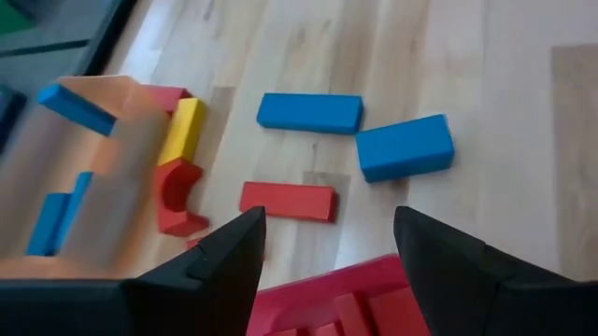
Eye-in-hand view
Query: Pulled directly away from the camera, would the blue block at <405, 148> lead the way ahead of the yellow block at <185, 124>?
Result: no
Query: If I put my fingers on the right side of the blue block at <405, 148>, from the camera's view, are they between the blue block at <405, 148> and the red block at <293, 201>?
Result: no
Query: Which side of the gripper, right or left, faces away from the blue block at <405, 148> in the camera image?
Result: left
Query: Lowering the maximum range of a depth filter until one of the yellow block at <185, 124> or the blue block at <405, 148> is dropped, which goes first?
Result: the yellow block
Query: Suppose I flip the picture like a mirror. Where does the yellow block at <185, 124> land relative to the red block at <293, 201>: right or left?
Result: right
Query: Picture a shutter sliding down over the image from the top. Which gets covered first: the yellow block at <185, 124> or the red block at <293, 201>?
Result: the yellow block
